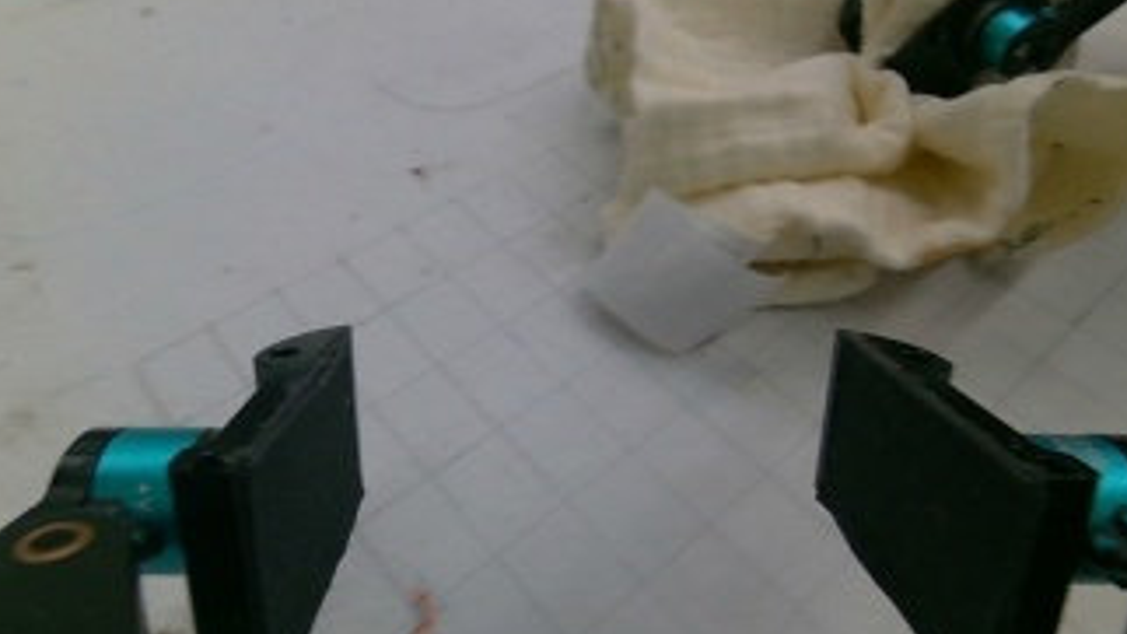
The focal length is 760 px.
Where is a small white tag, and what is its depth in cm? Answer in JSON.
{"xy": [673, 281], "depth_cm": 19.2}
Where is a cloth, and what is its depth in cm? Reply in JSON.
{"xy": [869, 176], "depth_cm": 19.3}
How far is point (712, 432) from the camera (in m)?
0.177
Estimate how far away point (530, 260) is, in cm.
21.3
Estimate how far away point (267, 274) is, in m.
0.208
